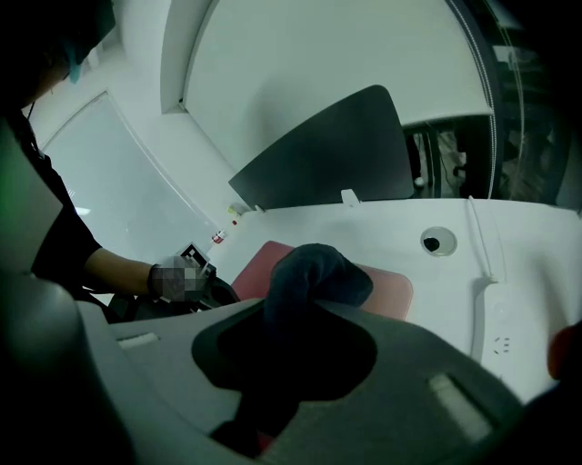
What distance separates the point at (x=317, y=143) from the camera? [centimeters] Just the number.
27.9
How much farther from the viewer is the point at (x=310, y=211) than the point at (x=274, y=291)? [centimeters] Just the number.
39.2
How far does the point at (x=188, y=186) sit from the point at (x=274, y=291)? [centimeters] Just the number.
104.7
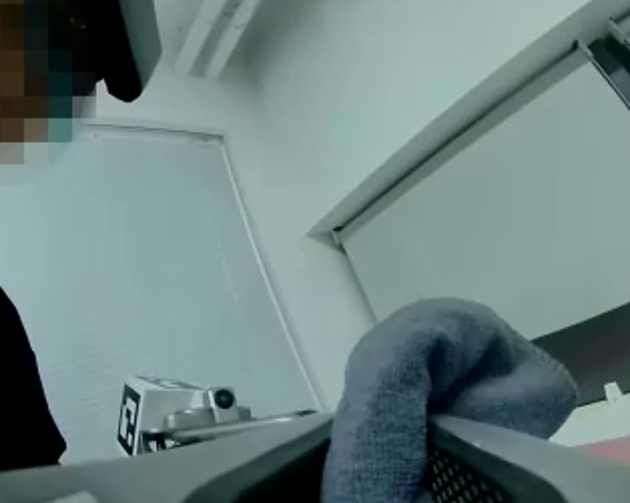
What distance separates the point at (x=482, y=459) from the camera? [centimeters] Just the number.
6.2
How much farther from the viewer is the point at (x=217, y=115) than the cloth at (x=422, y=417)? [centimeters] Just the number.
146.2
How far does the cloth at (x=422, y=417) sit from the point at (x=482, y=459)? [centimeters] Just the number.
2.5
